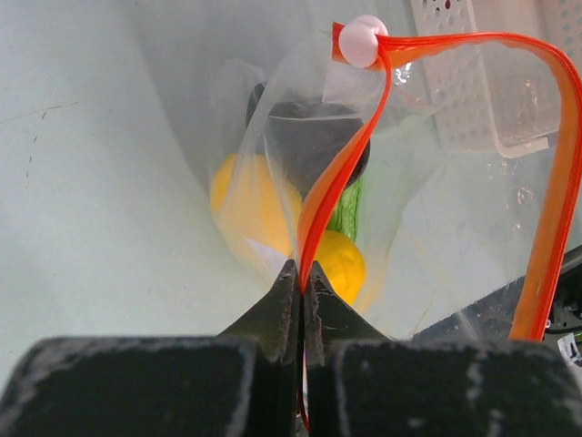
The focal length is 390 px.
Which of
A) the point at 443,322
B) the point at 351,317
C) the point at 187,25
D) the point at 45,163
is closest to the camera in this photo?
the point at 351,317

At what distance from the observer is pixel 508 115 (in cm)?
43.4

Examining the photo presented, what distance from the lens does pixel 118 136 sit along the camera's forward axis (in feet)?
1.044

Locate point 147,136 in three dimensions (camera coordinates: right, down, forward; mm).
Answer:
(-117, -67, 325)

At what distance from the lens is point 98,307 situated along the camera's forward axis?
12.56 inches

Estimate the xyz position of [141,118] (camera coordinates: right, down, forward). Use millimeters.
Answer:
(-121, -81, 323)

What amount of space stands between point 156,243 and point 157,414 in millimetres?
317

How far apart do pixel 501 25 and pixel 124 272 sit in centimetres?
47.1

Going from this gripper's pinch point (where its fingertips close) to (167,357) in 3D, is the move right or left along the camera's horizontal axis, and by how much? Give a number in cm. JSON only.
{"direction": "left", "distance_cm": 1.6}

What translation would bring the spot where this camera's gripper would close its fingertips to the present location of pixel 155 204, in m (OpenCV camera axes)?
(-0.117, -0.031, 0.180)

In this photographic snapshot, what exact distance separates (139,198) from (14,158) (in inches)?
3.58

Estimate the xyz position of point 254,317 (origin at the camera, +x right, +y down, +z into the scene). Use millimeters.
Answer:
(-8, 23, 91)

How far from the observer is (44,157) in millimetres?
303

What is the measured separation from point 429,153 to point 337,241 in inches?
6.96

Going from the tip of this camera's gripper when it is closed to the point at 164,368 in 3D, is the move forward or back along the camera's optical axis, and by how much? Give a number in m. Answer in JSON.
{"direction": "back", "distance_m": 0.116}

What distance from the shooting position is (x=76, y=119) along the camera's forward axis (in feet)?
1.012

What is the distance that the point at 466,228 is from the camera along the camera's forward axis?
1.417ft

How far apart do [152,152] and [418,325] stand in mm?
319

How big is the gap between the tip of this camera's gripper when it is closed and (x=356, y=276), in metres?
0.165

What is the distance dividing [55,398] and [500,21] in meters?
0.531

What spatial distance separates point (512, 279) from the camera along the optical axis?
457mm

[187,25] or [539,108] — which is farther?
[539,108]

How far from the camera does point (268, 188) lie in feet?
0.970

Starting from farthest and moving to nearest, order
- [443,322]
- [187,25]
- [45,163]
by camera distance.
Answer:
[443,322] > [187,25] > [45,163]

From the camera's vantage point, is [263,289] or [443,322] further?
[443,322]

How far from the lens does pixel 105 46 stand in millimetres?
312
